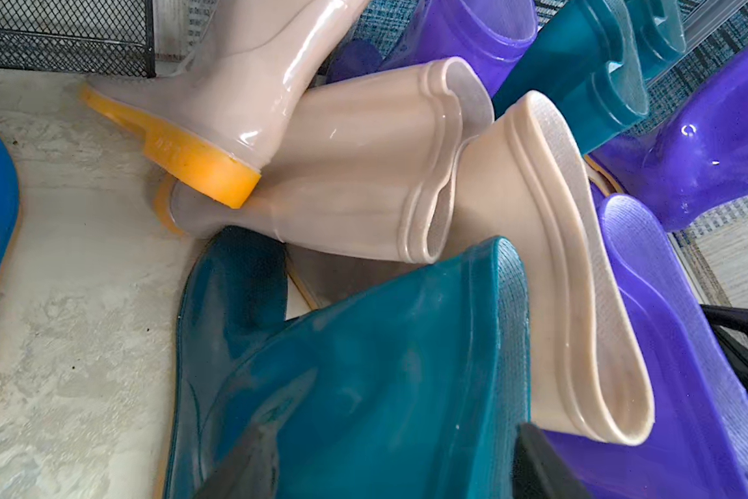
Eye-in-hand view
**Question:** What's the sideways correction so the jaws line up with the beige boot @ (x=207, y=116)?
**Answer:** Best guess: 0.123 m left.

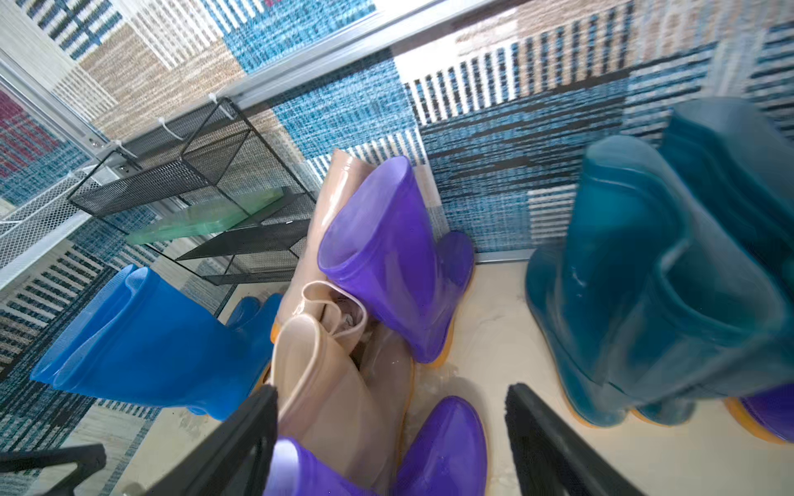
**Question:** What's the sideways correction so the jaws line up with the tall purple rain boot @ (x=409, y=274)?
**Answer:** Best guess: 0.018 m right.

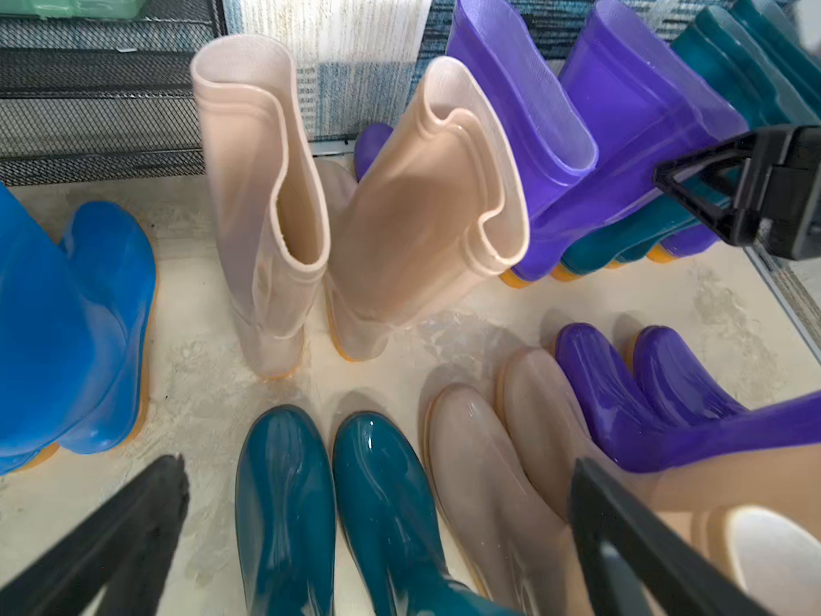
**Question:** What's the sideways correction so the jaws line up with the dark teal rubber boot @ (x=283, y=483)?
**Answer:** Best guess: 0.077 m left.

